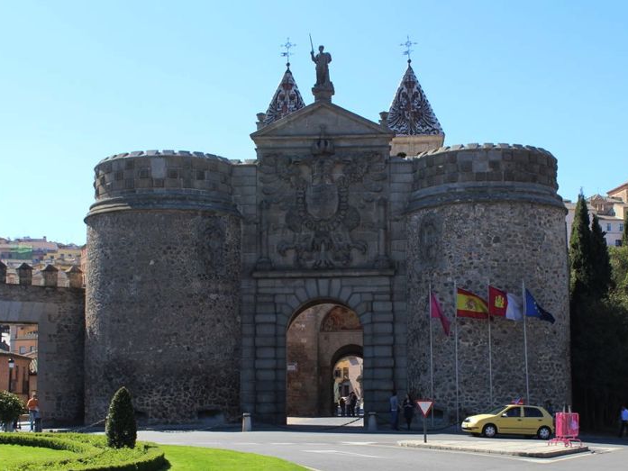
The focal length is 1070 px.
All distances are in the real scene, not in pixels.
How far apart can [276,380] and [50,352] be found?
8664 millimetres

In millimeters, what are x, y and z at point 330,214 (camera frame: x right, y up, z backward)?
(585, 746, -38613)

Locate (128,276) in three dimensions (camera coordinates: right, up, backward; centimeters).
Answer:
(-649, -145, -3793)

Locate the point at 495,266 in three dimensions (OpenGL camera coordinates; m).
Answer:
(6.22, -1.05, -36.61)

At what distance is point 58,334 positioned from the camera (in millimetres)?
40590

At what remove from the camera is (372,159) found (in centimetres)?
3888

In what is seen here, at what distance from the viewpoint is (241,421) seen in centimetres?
3799

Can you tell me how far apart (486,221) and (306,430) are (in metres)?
9.45

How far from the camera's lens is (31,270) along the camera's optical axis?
133ft

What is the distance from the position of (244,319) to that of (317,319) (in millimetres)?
15046

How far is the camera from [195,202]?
126ft

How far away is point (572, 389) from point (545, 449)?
14194mm

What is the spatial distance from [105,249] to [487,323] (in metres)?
13.7

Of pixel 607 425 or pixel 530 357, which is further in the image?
pixel 607 425

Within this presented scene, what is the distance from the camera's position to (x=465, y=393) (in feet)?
118

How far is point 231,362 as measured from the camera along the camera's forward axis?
38289 mm

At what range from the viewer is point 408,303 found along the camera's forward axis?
38129mm

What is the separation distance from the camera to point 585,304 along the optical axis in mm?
41244

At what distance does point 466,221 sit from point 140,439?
1372 cm
